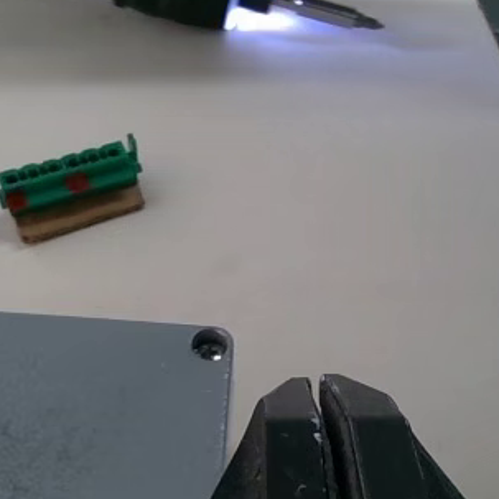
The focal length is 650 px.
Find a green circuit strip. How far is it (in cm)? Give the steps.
Position in the image: (35, 186)
Endpoints: (63, 157), (75, 199)
Apparent size = √((75 − 63)² + (199 − 157)²) = 44 px
Actual size ≈ 1.4 cm
Distance from the camera = focal length × actual size / apparent size = 650 × 1.4 / 44 = 20.7 cm
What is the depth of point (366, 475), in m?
0.067
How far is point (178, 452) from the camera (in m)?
0.115
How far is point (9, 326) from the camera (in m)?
0.127
